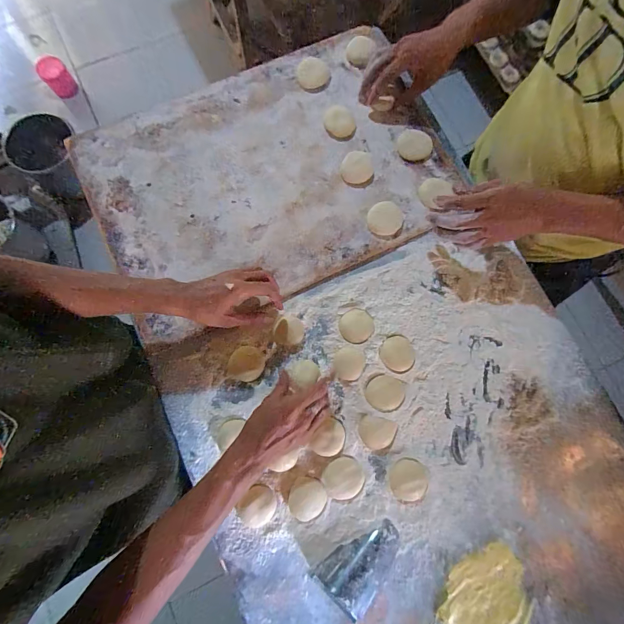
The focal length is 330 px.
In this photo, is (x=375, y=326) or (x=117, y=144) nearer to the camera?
(x=375, y=326)

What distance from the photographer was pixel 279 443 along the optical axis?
0.424 metres

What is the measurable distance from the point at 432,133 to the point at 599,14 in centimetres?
24.6

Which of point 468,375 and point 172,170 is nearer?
point 468,375

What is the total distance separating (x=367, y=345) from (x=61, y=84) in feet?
7.318

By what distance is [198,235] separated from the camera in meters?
0.560

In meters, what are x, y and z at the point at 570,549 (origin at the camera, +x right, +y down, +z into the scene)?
(0.379, 0.347, 0.483)

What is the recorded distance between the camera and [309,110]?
604 mm

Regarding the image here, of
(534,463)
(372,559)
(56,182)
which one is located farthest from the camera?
(56,182)

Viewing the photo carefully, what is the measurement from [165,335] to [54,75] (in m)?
2.052

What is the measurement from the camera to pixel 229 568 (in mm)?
464

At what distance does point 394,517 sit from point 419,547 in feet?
0.170

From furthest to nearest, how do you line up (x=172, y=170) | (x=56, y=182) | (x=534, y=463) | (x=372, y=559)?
(x=56, y=182) → (x=172, y=170) → (x=534, y=463) → (x=372, y=559)

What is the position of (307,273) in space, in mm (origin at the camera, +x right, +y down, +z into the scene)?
(-7, -63, 551)

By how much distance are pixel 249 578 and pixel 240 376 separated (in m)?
0.276

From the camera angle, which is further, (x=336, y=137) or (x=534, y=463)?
(x=336, y=137)

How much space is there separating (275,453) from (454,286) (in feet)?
1.258

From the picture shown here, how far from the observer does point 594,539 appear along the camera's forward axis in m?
0.483

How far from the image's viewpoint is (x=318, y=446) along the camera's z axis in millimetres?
487

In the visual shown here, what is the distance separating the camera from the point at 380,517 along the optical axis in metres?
0.479

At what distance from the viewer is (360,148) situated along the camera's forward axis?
0.587m

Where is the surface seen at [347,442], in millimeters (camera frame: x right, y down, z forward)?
(54, 196, 500)

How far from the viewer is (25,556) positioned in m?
0.306
